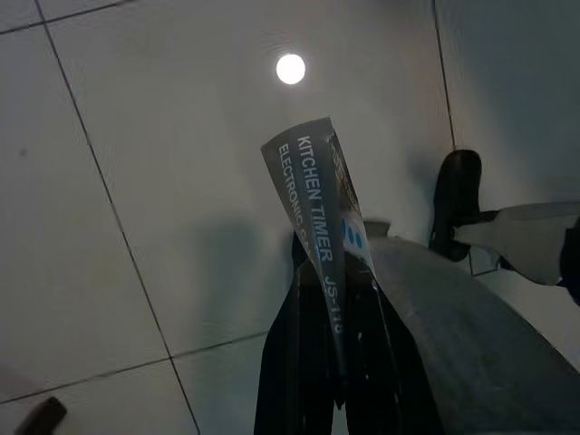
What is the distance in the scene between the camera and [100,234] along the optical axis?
24.61 inches

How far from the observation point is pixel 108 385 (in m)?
0.688

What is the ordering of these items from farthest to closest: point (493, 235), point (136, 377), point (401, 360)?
point (136, 377), point (493, 235), point (401, 360)

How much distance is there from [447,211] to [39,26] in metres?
0.709

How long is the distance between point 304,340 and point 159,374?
2.381ft

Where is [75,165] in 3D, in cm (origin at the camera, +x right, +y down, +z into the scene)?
(-35.8, -8.5, 60.0)

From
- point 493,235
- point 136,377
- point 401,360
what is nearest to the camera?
point 401,360

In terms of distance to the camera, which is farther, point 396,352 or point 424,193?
point 424,193

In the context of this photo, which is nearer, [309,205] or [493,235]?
[309,205]

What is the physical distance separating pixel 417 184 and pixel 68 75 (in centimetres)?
59.7

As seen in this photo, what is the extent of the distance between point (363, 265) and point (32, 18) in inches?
27.50

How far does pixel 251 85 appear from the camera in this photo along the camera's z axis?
590 mm

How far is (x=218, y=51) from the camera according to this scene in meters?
0.578

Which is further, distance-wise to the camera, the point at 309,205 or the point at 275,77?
the point at 275,77

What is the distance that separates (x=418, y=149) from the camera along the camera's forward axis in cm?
62.9

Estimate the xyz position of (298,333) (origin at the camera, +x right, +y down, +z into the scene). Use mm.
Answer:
(1, 23, 72)

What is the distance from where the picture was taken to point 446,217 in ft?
2.057

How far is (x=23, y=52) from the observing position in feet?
1.850

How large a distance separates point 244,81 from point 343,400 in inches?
22.93

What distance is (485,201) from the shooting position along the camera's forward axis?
2.191ft

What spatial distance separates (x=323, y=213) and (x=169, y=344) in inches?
26.44

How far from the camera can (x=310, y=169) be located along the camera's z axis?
0.088 meters

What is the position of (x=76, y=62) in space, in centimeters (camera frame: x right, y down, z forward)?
(-34.1, -24.2, 57.3)
